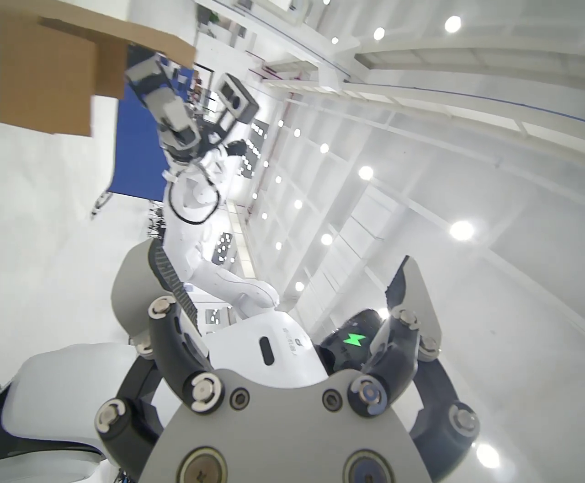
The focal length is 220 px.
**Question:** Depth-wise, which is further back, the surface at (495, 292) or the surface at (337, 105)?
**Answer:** The surface at (337, 105)

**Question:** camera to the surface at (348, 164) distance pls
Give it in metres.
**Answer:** About 8.99 m

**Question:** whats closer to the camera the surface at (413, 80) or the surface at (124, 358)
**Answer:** The surface at (124, 358)

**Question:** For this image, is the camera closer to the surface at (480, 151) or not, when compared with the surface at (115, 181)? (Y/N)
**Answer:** N

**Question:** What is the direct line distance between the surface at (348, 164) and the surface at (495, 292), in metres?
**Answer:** About 6.54 m

